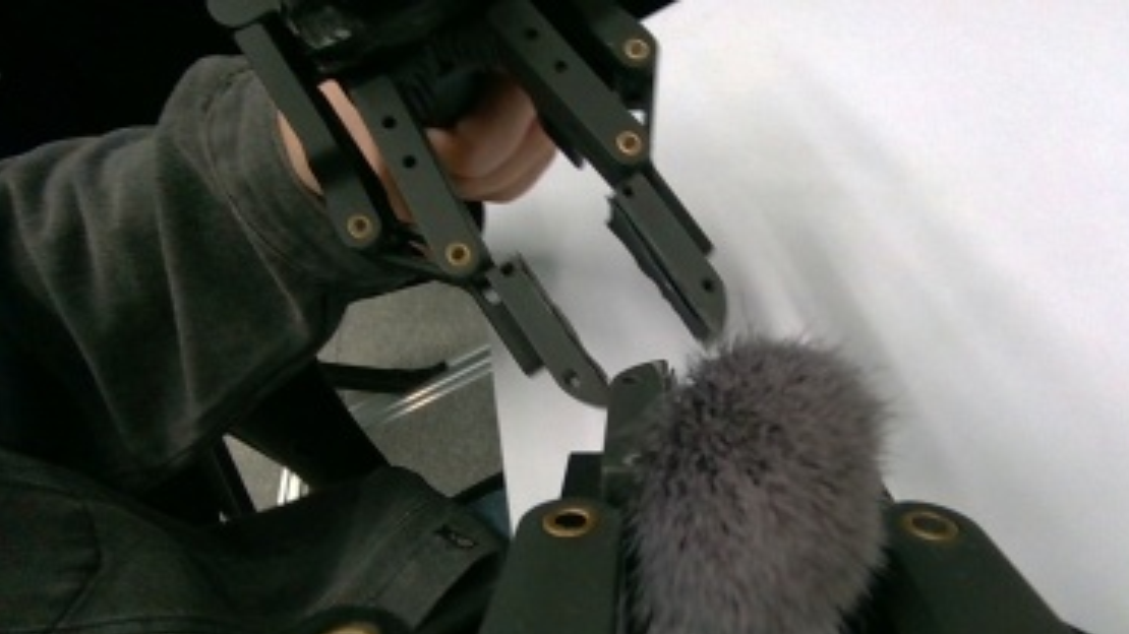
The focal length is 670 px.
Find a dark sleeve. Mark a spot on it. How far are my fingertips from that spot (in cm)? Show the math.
Where the fingertips would meet: at (695, 404), depth ~ 11.2 cm
Dark sleeve: at (184, 278), depth ~ 27.1 cm
Ahead = object depth - fingertip depth = 27.1 - 11.2 = 15.9 cm
Right of the fingertips ~ -19.7 cm
Down from the fingertips ~ -4.2 cm
Distance = sqrt(ahead**2 + right**2 + down**2) = sqrt(15.9**2 + (-19.7)**2 + (-4.2)**2) = 25.7 cm
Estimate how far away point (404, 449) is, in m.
1.308
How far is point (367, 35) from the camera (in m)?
0.151
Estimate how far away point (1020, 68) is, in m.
0.289
